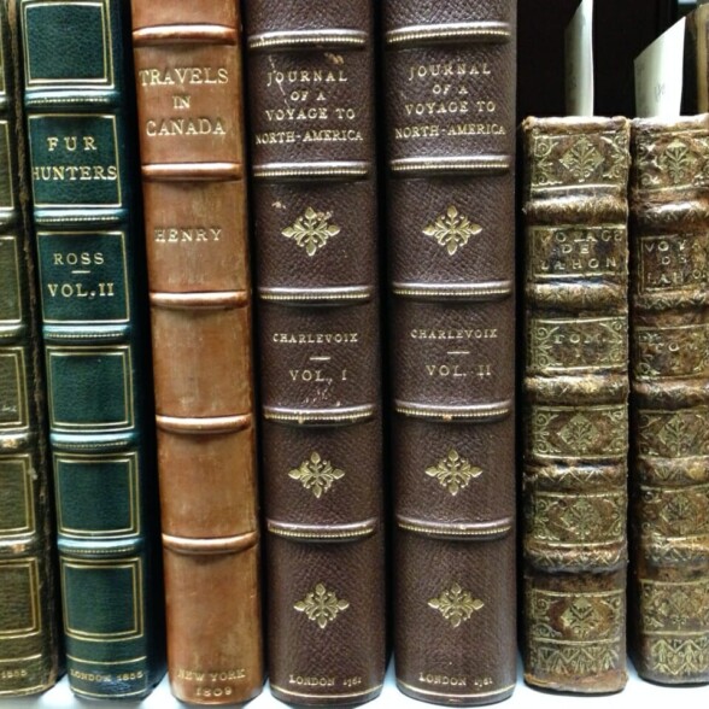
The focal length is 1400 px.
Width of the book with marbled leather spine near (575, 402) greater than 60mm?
No.

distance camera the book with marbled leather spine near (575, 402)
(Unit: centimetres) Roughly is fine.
The camera is 40cm from the book with marbled leather spine near (575, 402).

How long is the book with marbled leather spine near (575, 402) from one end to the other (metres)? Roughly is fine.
It's 0.16m long.

